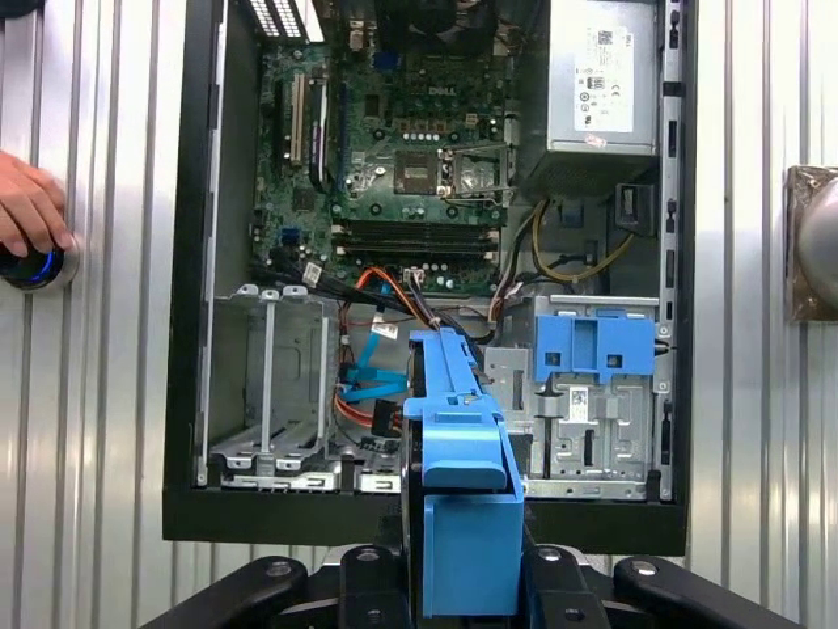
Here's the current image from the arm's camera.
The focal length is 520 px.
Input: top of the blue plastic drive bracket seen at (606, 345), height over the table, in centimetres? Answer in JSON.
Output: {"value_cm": 17.5}
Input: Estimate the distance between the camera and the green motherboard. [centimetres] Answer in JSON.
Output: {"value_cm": 51.2}
